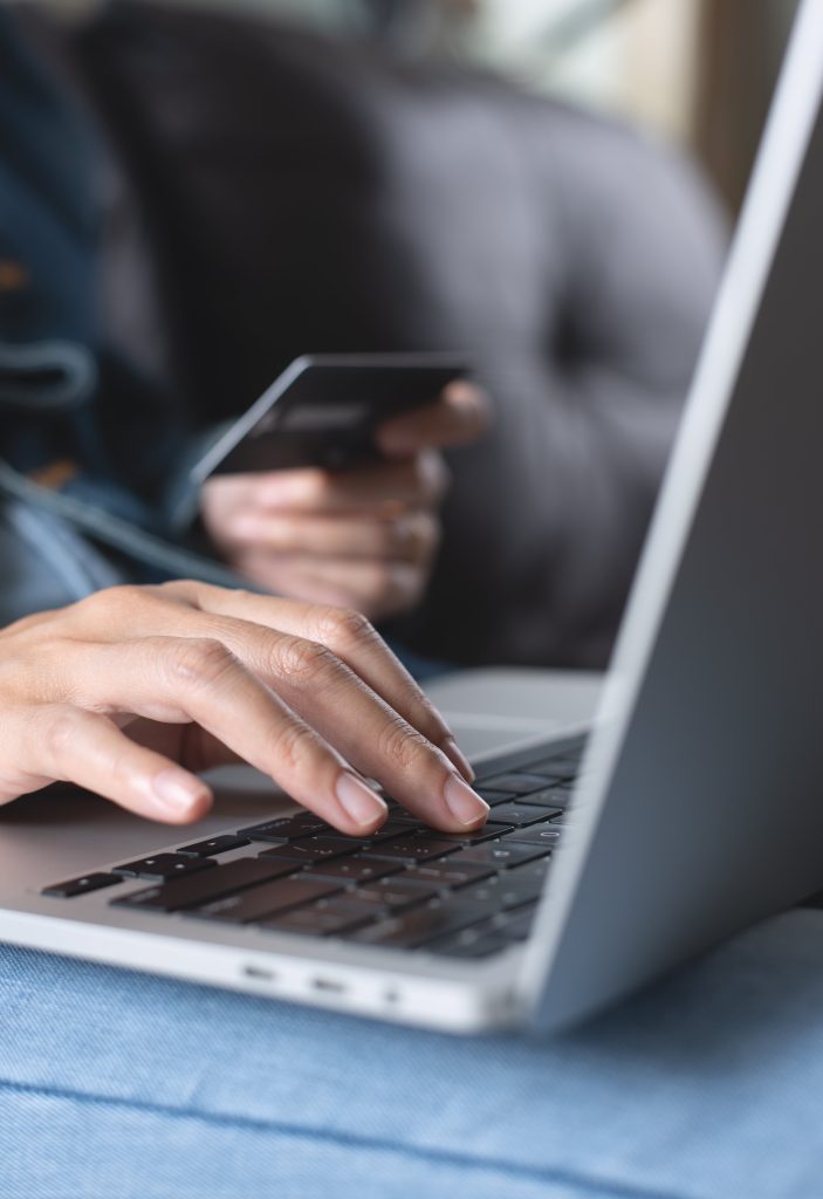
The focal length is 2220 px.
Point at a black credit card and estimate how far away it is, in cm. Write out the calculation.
Position in the image: (327, 411)
Edge pixels: (191, 473), (461, 358)
Apparent span = sqrt((461 - 191)^2 + (473 - 358)^2) = 293 px
Real span: about 8.2 cm
Depth = focal length * real span / apparent span = 2220 * 8.2 / 293 = 62.1 cm
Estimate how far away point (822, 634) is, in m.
0.41
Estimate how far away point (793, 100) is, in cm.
36.2
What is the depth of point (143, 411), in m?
0.85
